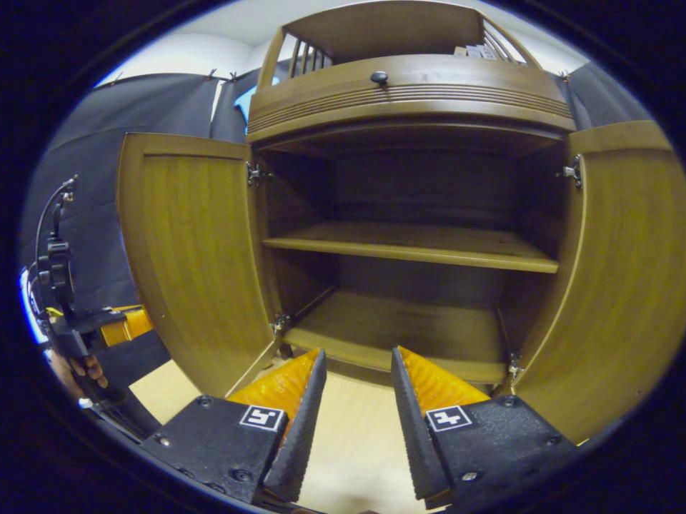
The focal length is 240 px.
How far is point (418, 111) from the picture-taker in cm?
23.8

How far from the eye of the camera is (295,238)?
485mm

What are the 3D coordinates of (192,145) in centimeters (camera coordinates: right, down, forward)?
(-26.3, -21.8, 28.4)

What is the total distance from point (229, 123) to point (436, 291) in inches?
48.23

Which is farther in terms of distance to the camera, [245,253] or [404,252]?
[245,253]

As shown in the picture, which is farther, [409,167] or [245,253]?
[409,167]

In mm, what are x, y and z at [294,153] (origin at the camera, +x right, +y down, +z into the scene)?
(-128, -299, 517)

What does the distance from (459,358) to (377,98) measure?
23.10 inches

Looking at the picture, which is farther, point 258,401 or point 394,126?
point 394,126

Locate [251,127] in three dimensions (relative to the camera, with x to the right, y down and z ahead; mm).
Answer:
(-195, -307, 379)

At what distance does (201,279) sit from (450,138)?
21.47 inches

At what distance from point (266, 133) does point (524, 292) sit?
0.648 metres

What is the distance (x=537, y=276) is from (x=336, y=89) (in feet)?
1.694

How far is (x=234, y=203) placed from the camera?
40.6cm

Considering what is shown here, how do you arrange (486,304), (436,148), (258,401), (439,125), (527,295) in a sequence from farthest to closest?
(486,304), (436,148), (527,295), (439,125), (258,401)

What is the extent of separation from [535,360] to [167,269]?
62.9 cm

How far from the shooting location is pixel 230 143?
0.355 meters

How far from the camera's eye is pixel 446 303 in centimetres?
66.9

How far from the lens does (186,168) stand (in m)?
0.293

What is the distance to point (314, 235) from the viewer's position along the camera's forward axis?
1.631 ft

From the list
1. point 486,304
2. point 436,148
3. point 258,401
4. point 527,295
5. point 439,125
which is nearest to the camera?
point 258,401

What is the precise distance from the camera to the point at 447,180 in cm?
54.4

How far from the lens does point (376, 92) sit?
25.4cm
